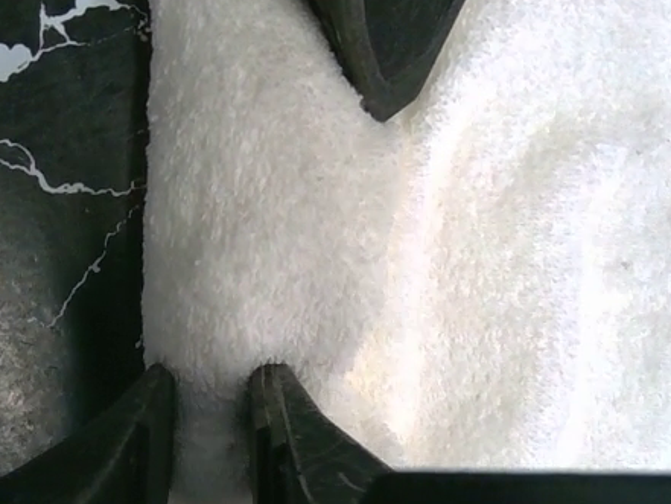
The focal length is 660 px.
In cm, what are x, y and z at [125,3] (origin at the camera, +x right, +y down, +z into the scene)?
(-4.9, -5.8, 15.3)

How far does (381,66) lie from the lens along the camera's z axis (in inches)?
5.64

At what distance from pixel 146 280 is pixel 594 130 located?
11.7 cm

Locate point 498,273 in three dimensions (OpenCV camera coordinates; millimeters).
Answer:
(40, 6, 171)

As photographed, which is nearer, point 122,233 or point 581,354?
point 122,233

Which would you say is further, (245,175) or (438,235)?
(438,235)

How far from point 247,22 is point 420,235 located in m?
0.063

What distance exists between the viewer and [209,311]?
5.60 inches

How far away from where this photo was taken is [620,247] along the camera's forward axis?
7.15 inches

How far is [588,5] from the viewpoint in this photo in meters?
0.171

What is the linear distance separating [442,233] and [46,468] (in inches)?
4.42

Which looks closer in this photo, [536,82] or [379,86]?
[379,86]

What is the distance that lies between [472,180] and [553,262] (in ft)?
0.100

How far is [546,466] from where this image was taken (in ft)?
0.584

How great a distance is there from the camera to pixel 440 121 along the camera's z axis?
0.163 metres

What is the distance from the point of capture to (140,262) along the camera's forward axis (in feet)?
0.518

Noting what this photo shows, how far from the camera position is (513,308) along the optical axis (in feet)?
0.568

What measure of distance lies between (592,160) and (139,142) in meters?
0.113

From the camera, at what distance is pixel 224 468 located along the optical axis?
147 millimetres

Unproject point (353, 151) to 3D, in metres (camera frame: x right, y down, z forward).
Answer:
(0.003, -0.022, 0.152)

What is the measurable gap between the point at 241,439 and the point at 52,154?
8.0 centimetres
